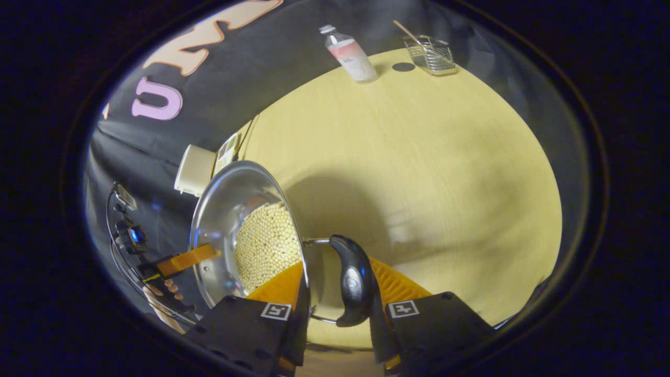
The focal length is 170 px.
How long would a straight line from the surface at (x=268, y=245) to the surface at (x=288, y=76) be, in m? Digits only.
0.502
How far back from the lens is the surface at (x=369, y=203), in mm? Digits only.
231
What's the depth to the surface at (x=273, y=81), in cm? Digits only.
37.7
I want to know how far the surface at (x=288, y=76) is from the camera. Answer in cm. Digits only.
36.9
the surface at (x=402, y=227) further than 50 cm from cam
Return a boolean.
False
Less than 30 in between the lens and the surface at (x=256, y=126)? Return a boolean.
True
